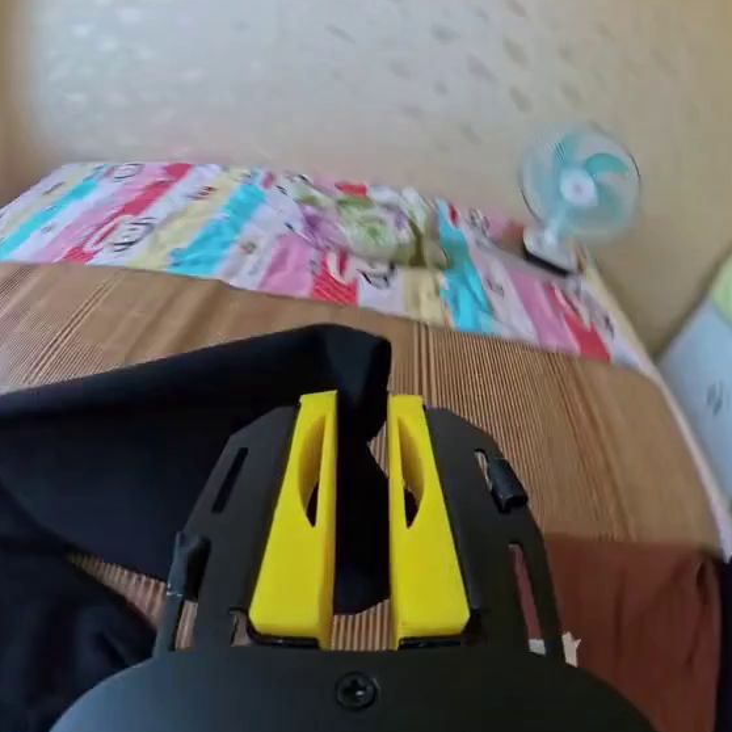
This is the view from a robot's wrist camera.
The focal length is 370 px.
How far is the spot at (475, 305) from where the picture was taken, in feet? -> 3.3 feet
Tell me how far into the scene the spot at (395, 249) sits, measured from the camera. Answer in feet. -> 3.5 feet
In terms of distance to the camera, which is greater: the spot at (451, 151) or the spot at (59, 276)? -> The spot at (451, 151)
